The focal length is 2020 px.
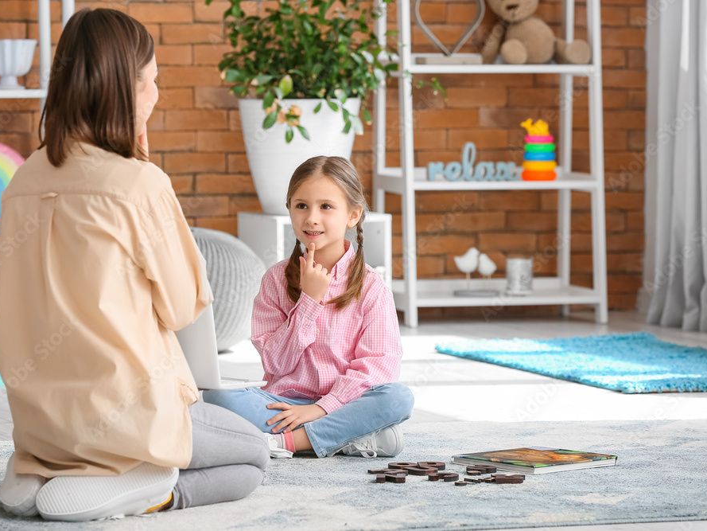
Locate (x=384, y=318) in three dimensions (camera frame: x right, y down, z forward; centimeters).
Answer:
(6, 10, 370)

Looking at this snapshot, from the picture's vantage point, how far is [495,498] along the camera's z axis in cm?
297

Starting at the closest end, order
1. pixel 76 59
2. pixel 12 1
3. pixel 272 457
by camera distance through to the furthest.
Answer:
pixel 76 59 < pixel 272 457 < pixel 12 1

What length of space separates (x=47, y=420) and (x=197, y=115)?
4.76m

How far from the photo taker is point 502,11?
7.46 metres

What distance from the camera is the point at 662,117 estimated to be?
24.3ft

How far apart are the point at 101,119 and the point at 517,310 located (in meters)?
5.48

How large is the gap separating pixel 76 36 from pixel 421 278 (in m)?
5.30

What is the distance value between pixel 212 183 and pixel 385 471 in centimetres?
428

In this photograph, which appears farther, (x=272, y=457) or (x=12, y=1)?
(x=12, y=1)

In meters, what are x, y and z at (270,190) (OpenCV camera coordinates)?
(-0.28, -0.25, 6.73)

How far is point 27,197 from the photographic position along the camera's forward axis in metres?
2.67

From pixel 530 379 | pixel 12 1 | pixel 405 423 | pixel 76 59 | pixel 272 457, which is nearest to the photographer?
pixel 76 59

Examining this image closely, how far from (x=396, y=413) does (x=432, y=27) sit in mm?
4323

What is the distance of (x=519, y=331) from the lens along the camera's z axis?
697cm

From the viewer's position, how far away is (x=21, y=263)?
267cm

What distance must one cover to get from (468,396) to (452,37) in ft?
10.4

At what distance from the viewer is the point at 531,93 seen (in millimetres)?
7901

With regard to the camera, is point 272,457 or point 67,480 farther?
point 272,457

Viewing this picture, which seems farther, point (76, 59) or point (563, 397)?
point (563, 397)

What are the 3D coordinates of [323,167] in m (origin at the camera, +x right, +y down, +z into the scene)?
(-0.06, -0.18, 3.72)

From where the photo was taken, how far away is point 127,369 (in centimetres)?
262

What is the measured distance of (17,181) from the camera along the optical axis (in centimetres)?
271
